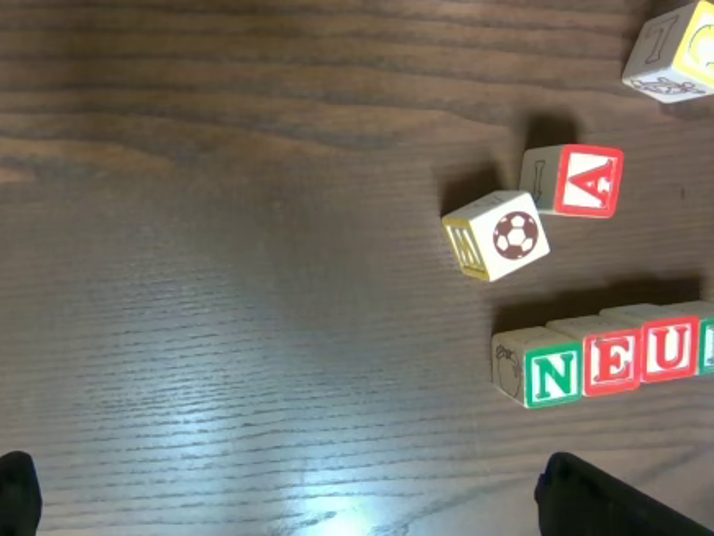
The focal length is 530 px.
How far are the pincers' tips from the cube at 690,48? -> Close to 26.1 cm.
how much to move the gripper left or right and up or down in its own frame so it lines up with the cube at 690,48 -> Go 17.6 cm right and 6.8 cm up.
